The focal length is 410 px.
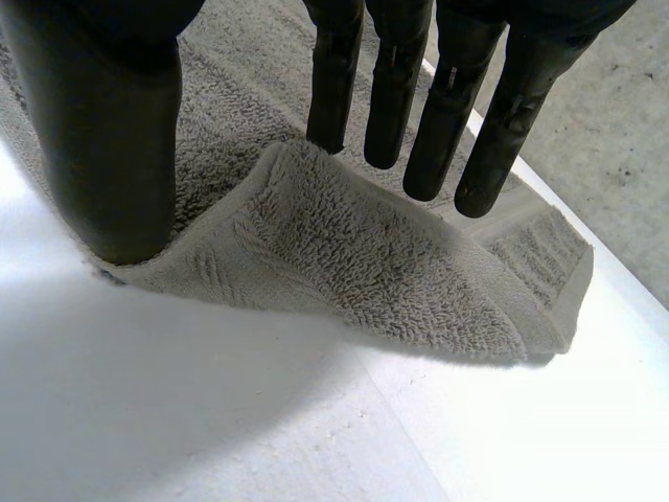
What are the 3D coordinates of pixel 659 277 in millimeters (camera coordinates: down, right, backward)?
(38, 414, -514)

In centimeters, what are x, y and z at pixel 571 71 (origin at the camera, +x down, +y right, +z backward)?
(-23.7, 32.4, -55.0)

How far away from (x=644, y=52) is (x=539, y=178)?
7.26 inches

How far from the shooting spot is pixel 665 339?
0.407 metres

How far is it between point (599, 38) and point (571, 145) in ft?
0.448

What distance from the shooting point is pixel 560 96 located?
56.1 centimetres

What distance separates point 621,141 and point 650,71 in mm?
84

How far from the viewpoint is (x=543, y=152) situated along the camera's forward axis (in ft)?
1.912

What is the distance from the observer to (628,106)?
0.514m

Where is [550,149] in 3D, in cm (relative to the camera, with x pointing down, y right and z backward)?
(-13.9, 30.9, -57.6)

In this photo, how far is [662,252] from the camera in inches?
20.07

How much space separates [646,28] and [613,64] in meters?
0.046

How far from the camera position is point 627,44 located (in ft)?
1.669

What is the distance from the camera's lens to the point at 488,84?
0.614 meters

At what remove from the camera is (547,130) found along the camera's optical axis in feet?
1.892

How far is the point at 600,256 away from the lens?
0.488 metres

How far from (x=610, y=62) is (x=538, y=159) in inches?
5.59
